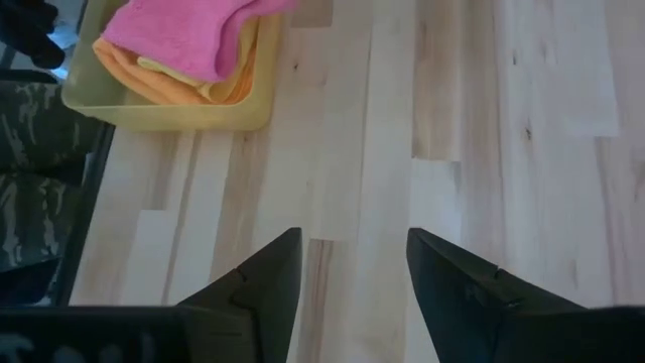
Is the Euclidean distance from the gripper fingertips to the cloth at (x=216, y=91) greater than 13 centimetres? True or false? True
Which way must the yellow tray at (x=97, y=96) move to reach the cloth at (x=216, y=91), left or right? right
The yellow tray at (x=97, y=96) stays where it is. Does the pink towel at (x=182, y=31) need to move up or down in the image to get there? down
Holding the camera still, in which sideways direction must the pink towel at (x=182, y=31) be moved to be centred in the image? right
